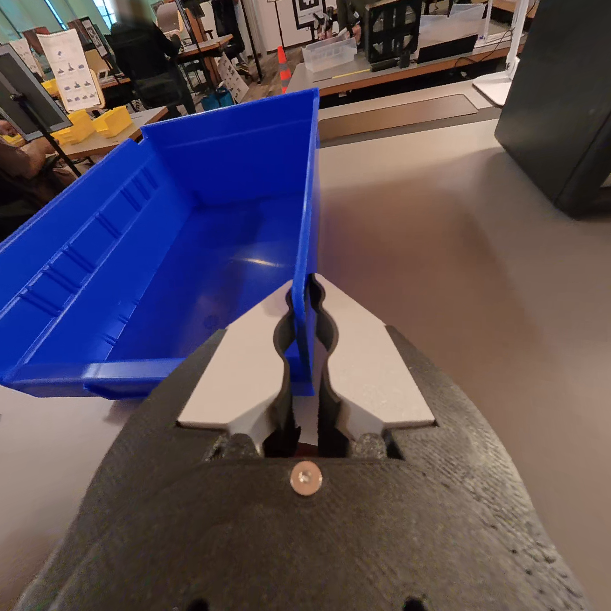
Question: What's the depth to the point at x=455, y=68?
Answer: about 128.8 cm

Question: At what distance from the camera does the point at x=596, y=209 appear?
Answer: about 21.9 cm

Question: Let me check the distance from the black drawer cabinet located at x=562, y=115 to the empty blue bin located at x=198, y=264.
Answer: about 36.0 cm

